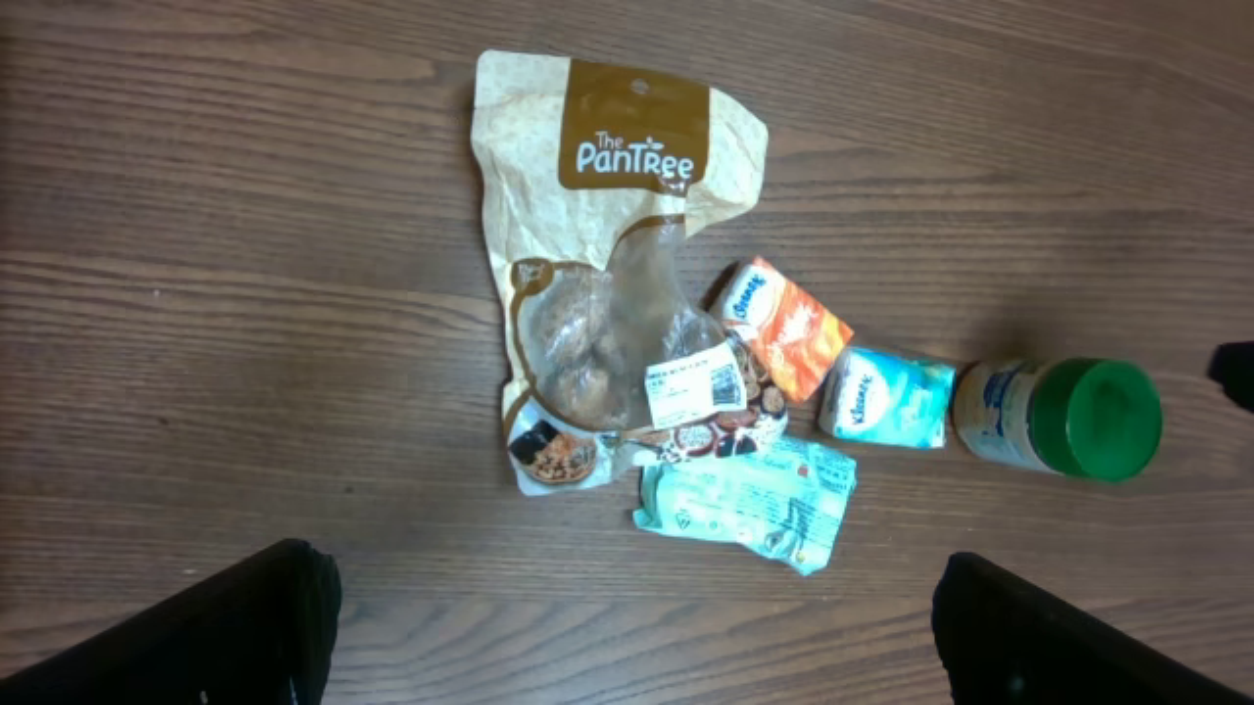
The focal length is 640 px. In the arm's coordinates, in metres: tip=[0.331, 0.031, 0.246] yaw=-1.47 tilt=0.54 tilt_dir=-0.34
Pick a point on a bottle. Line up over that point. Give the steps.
Bottle: at (1055, 418)
Spot straight below the gripper: (510, 432)
Gap right in the picture ≈ 0.278 m
Gap up in the picture ≈ 0.008 m
Picture right, in the arm's axes = (cos(yaw), sin(yaw)) = (cos(-1.47), sin(-1.47)) = (0.101, -0.995)
Picture up, in the arm's axes = (-sin(yaw), cos(yaw)) = (0.995, 0.101)
Move = gap right * picture right + gap up * picture up = 0.278 * (0.101, -0.995) + 0.008 * (0.995, 0.101) = (0.036, -0.276) m
Target = tip + move = (0.331, 0.031) + (0.036, -0.276) = (0.367, -0.245) m
Distance to move = sqrt(0.036^2 + (-0.276)^2) = 0.278 m
Already lined up (within 0.02 m)? 0.278 >= 0.02, so no
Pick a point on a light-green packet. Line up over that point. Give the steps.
Light-green packet: at (759, 500)
Spot straight below the gripper: (510, 432)
Gap right in the picture ≈ 0.134 m
Gap up in the picture ≈ -0.039 m
Picture right, in the arm's axes = (cos(yaw), sin(yaw)) = (cos(-1.47), sin(-1.47)) = (0.101, -0.995)
Picture up, in the arm's axes = (-sin(yaw), cos(yaw)) = (0.995, 0.101)
Move = gap right * picture right + gap up * picture up = 0.134 * (0.101, -0.995) + (-0.039) * (0.995, 0.101) = (-0.025, -0.137) m
Target = tip + move = (0.331, 0.031) + (-0.025, -0.137) = (0.306, -0.106) m
Distance to move = sqrt((-0.025)^2 + (-0.137)^2) = 0.139 m
Already lined up (within 0.02 m)? 0.139 >= 0.02, so no
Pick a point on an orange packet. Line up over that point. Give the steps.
Orange packet: at (772, 314)
Spot straight below the gripper: (510, 432)
Gap right in the picture ≈ 0.139 m
Gap up in the picture ≈ 0.063 m
Picture right, in the arm's axes = (cos(yaw), sin(yaw)) = (cos(-1.47), sin(-1.47)) = (0.101, -0.995)
Picture up, in the arm's axes = (-sin(yaw), cos(yaw)) = (0.995, 0.101)
Move = gap right * picture right + gap up * picture up = 0.139 * (0.101, -0.995) + 0.063 * (0.995, 0.101) = (0.077, -0.132) m
Target = tip + move = (0.331, 0.031) + (0.077, -0.132) = (0.408, -0.101) m
Distance to move = sqrt(0.077^2 + (-0.132)^2) = 0.153 m
Already lined up (within 0.02 m)? 0.153 >= 0.02, so no
